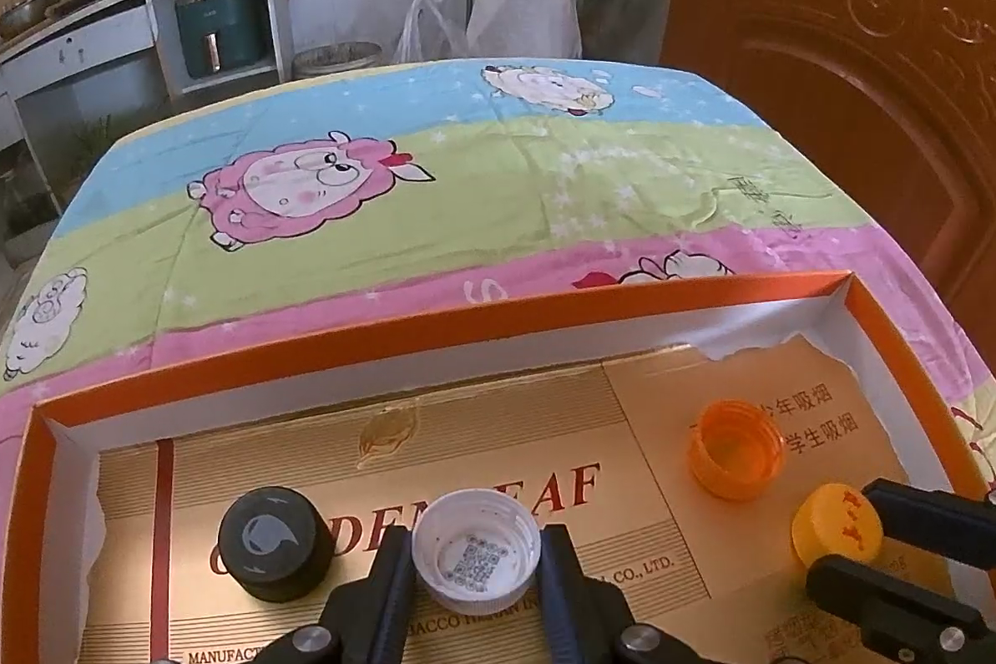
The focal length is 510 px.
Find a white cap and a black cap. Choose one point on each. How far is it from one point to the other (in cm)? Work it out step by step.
White cap: at (474, 572), depth ≈ 12.0 cm
Black cap: at (275, 542), depth ≈ 11.8 cm
Offset across the image ≈ 5.0 cm
Depth offset = 12.0 − 11.8 = 0.2 cm
Distance = √(offset across the image² + depth offset²) = √(5.0² + 0.2²) = 5.0 cm
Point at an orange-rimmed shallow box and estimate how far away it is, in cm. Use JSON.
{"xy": [399, 325], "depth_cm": 13.7}
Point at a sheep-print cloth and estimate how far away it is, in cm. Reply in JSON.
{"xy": [483, 200], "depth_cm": 22.6}
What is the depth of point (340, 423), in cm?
15.2
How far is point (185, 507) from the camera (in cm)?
13.4
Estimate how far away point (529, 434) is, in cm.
15.1
